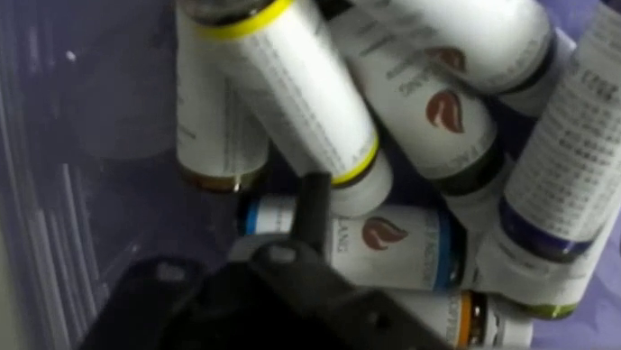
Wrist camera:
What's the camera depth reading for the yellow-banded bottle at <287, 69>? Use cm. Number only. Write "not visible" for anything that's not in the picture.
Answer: 13.5
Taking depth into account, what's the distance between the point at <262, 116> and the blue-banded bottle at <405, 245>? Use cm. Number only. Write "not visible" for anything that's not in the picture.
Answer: 5.6
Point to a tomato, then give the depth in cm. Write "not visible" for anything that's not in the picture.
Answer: not visible
